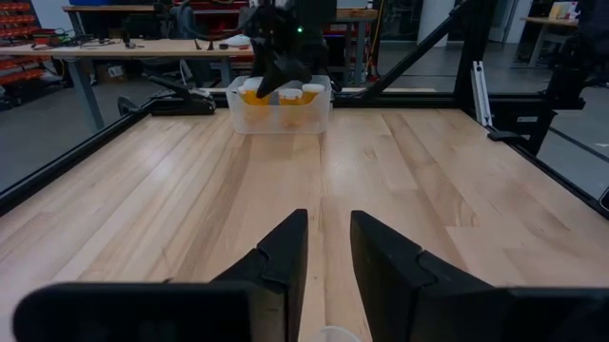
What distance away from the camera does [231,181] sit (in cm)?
44.1

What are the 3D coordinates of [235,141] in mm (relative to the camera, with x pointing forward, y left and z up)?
(569, 131, 61)

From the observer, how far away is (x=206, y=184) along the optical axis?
43.4 centimetres

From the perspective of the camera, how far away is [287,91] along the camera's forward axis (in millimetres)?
559

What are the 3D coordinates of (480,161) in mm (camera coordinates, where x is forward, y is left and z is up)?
(497, -281, 21)

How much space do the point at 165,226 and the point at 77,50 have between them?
2408 millimetres

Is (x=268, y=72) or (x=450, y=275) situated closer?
(x=450, y=275)

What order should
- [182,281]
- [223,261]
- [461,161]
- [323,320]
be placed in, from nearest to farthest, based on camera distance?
1. [323,320]
2. [182,281]
3. [223,261]
4. [461,161]

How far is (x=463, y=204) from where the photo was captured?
390 mm

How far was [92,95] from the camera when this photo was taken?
258.8 centimetres

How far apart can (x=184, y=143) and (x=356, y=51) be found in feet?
6.915

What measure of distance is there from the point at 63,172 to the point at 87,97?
2610 mm

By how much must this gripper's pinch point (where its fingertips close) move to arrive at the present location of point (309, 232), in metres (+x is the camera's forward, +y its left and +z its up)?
(0.236, 0.007, -0.046)

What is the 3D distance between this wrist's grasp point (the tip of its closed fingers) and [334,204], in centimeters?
28.4

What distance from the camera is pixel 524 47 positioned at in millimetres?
4123

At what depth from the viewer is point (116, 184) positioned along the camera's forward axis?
1.427 ft

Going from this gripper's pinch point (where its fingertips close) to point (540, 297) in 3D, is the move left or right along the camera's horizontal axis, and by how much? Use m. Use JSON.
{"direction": "right", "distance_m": 0.017}

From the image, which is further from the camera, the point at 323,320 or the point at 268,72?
the point at 268,72

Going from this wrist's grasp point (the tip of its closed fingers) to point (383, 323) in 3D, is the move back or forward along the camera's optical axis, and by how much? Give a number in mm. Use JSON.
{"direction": "back", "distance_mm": 33}

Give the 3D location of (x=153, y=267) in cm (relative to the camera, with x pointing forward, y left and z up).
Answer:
(30.0, 15.0, -9.1)

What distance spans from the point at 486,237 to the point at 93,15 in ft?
14.441

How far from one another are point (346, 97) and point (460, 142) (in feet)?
0.922

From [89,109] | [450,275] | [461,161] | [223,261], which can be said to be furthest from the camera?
[89,109]

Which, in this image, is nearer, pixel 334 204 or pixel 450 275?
pixel 450 275

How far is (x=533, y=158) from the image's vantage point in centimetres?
49.9

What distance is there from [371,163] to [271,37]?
0.257 m

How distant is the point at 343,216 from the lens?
371mm
